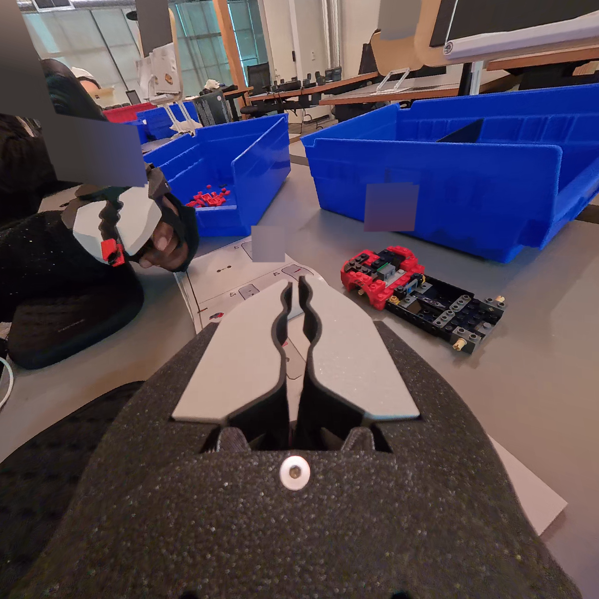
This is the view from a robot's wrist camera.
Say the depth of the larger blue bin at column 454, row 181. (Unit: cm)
22.4 cm
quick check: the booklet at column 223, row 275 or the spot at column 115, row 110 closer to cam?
the booklet at column 223, row 275
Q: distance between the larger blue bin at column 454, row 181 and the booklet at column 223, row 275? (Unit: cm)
25.5 cm
